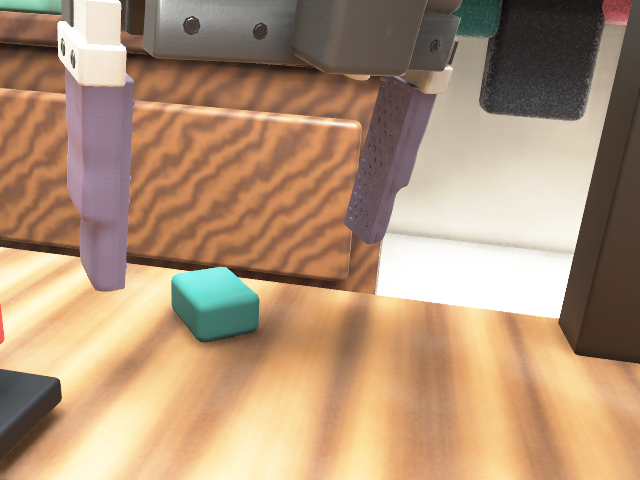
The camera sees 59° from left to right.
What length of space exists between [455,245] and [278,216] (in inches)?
30.17

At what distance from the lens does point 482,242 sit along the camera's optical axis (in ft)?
4.737

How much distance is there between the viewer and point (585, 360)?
0.850 feet

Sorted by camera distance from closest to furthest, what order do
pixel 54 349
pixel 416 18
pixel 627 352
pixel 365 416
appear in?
pixel 416 18 → pixel 365 416 → pixel 54 349 → pixel 627 352

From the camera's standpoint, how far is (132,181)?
778 mm

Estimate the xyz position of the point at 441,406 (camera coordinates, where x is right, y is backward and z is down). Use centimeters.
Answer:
(4.6, -21.7, 6.4)

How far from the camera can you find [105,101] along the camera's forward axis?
160mm

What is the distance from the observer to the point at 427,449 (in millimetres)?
193

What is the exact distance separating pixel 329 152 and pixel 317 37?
0.571m

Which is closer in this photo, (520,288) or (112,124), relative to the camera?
(112,124)

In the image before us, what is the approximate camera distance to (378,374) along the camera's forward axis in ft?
0.772

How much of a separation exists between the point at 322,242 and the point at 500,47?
0.510m

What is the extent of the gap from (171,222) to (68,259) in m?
0.465

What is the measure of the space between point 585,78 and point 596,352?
0.859m

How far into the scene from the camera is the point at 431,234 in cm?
145.8

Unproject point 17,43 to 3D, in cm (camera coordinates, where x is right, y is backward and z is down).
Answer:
(-40.4, -75.9, -26.3)

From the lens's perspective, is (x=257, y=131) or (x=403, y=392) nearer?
(x=403, y=392)

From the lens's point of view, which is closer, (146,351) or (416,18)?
(416,18)

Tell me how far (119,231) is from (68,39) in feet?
0.198

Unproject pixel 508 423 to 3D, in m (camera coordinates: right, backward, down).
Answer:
(0.070, -0.210, 0.068)

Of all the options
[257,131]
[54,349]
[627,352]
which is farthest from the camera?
[257,131]

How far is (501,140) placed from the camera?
4.461 ft

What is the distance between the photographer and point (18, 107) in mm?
769
